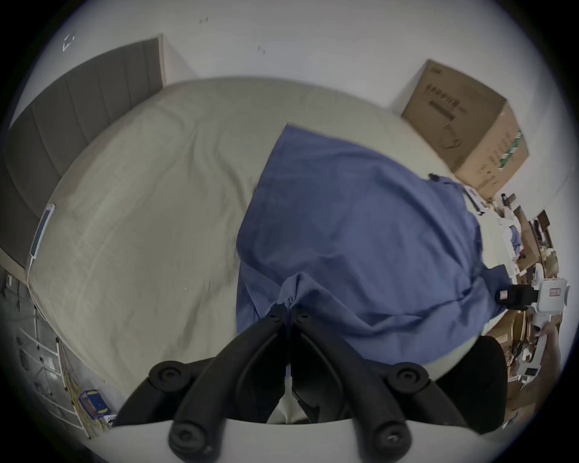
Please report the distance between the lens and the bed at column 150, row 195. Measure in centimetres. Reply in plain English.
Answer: Maybe 19.4 centimetres.
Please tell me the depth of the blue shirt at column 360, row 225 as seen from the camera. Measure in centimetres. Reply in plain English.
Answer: That's 22.1 centimetres.
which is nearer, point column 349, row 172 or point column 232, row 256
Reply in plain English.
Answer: Should be point column 232, row 256.
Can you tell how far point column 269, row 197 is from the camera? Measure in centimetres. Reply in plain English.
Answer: Depth: 22.1 centimetres.
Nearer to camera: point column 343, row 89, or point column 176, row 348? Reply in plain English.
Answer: point column 176, row 348
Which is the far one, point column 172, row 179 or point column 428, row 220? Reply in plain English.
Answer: Point column 428, row 220, by depth.
